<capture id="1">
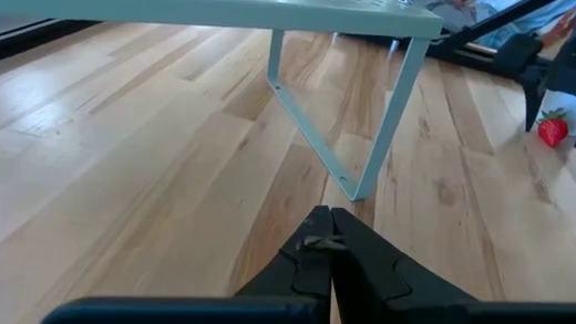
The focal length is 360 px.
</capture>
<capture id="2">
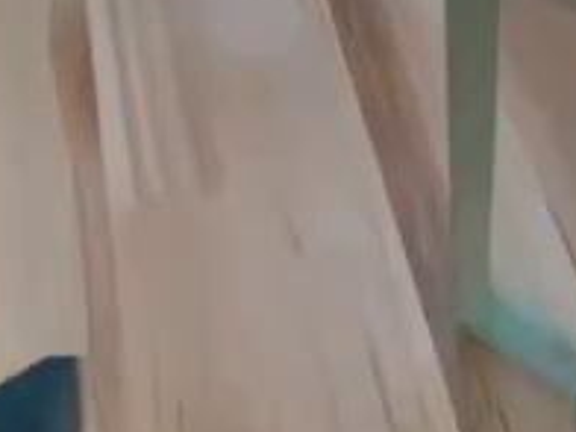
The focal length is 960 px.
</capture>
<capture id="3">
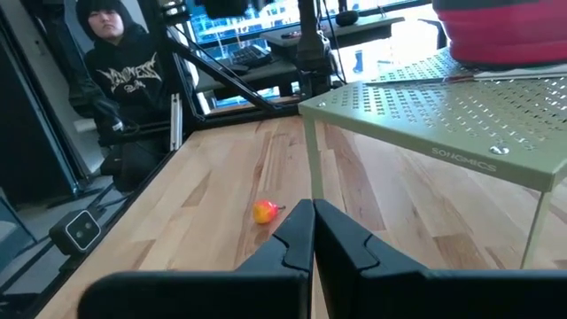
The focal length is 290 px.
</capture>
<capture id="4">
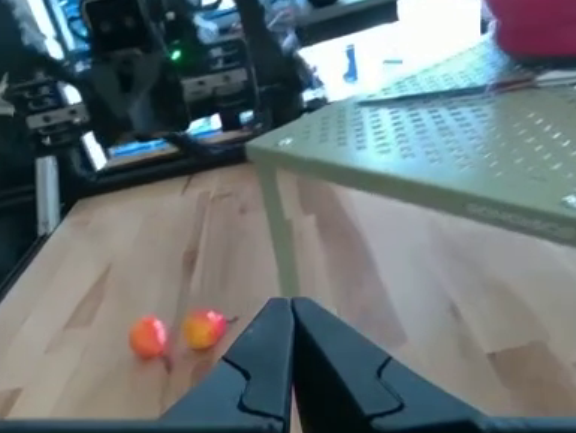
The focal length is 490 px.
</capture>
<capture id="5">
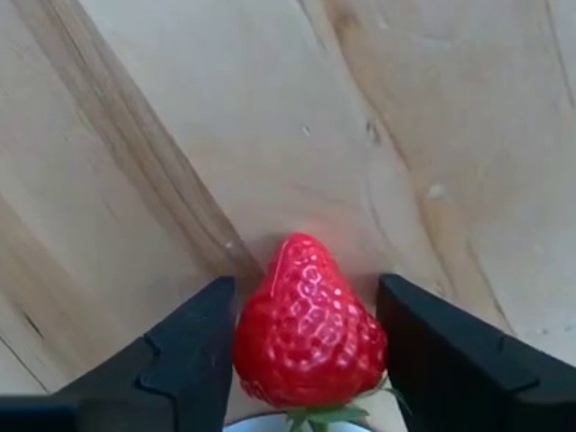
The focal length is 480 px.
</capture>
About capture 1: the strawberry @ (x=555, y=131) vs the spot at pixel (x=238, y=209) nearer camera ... spot at pixel (x=238, y=209)
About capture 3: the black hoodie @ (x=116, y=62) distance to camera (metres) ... 1.452
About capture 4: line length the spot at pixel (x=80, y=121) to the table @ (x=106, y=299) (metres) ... 0.195
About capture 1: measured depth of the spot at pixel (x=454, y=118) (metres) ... 0.463
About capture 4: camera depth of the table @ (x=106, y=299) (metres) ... 0.479
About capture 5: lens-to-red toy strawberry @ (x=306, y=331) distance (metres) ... 0.083
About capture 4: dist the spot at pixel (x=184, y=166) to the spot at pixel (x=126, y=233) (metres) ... 0.184
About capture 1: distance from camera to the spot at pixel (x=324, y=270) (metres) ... 0.067
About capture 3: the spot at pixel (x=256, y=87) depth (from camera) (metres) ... 1.025
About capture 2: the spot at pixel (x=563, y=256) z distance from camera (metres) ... 0.275
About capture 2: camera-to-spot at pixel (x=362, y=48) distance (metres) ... 0.330
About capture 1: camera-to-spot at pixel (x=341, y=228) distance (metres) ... 0.089
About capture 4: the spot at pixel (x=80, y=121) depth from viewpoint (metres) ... 0.366
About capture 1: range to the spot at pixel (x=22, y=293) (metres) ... 0.193
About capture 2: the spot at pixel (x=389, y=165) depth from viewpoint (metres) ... 0.302
